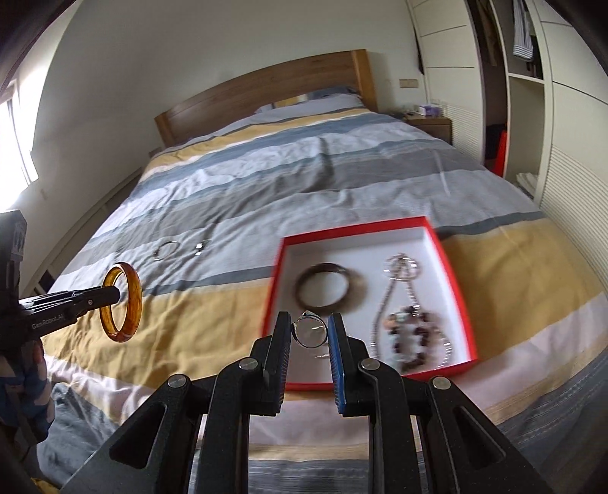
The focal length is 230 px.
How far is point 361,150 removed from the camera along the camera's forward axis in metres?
0.64

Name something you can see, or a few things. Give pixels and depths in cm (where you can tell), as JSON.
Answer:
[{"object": "silver ring", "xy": [309, 332]}, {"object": "beaded chain necklace", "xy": [408, 327]}, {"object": "nightstand", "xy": [429, 124], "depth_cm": 133.0}, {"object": "red box", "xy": [357, 228], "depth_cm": 31.4}, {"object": "dark bangle", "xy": [326, 287]}]

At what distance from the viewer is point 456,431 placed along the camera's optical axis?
4.2 centimetres

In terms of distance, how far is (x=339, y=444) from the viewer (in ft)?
0.51

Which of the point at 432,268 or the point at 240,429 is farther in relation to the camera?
the point at 432,268

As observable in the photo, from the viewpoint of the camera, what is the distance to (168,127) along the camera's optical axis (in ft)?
5.19

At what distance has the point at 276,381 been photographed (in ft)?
0.24

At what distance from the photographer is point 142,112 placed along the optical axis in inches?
56.80

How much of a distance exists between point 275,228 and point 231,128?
1388mm

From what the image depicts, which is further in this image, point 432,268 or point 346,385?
point 432,268

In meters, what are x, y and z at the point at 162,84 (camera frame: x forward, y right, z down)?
(1.317, -1.295, -1.539)

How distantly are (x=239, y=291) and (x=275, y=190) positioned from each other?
0.971 ft

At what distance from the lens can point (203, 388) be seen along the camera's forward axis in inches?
2.62

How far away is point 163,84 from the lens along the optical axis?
1.32 m

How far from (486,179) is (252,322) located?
20.77 inches

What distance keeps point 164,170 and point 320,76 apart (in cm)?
133.1

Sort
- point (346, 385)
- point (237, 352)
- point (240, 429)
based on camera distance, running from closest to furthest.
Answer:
point (240, 429), point (346, 385), point (237, 352)

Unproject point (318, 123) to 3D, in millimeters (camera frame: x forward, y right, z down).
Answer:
(1146, 50, -754)
